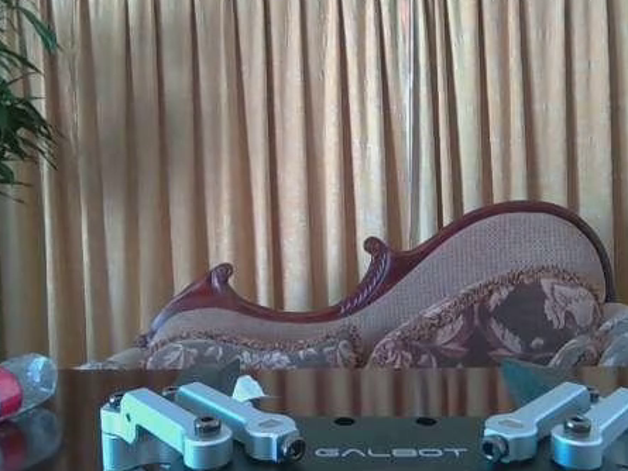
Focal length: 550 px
How far away from the viewer does the spot at pixel (x=261, y=284) sit? Report lengths in metres. Tell me briefly. Answer: 2.59 m or so.
Quick check: how far is the spot at pixel (x=242, y=336) from the spot at pixel (x=54, y=21)? Report lengths in metres. Tell me briefly. Answer: Just about 1.90 m.
How far back from the lens is the spot at pixel (x=507, y=75)? Report lengths in metres. Tell me briefly. Answer: 2.42 m.
Can you tell how far the spot at pixel (x=242, y=336) is from the camera? Report lengths in metres. Tell me briefly. Answer: Estimated at 1.89 m.
